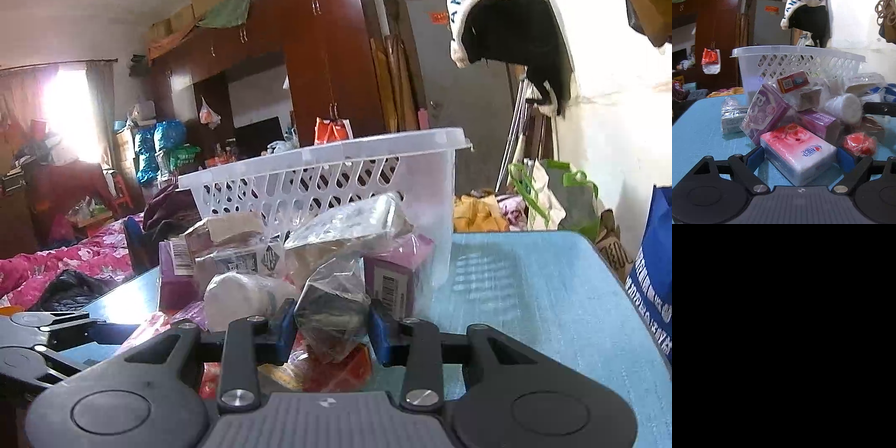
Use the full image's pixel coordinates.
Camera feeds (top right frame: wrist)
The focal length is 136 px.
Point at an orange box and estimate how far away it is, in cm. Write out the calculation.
Location: (792, 81)
Opposite edges: (778, 87), (807, 77)
Size in the image = √((807 − 778)² + (87 − 77)²) = 31 px
True size ≈ 4.0 cm
Distance from the camera = focal length × true size ÷ size in the image = 136 × 4.0 ÷ 31 = 17.5 cm
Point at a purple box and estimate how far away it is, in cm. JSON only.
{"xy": [765, 111], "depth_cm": 16.3}
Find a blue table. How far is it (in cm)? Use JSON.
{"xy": [694, 126], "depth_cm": 20.1}
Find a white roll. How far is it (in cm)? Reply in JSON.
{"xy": [846, 108], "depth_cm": 16.3}
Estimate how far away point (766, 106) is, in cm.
16.3
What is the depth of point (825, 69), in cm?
24.6
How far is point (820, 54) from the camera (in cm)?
22.0
